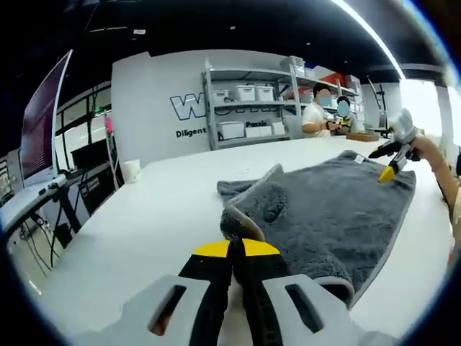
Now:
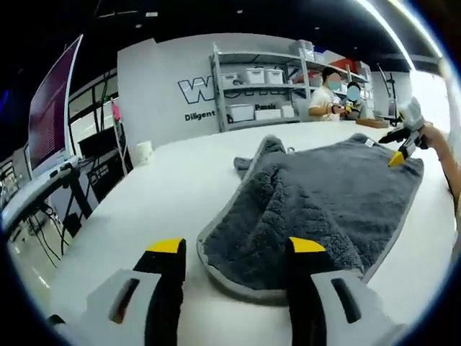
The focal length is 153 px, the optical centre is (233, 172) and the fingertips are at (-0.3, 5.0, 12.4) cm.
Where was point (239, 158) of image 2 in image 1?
[223, 182]
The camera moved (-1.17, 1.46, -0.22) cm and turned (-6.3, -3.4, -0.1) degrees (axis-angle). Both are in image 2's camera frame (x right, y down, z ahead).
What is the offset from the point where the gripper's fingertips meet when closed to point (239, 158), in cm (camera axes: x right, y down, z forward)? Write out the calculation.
Same point in image 1: (223, 182)
Lens distortion: small
With the camera's turn undone = (223, 182) rotated by (6.3, 3.4, 0.1) degrees = (232, 165)
Disparity in x = 232 - 239 = -7 px, too small to triangulate
Estimated depth ≈ 35.0 cm
Right of the camera = (x - centre x) × depth / focal length = (239 - 233) × 35.0 / 153 = 1.4 cm
Down from the camera = (y - centre y) × depth / focal length = (158 - 172) × 35.0 / 153 = -3.2 cm
From the fingertips = (right, down, depth) - fingertips = (1.4, -3.2, 35.0) - (-0.3, 5.0, 12.4) = (1.7, -8.2, 22.6) cm
Between the fingers? no
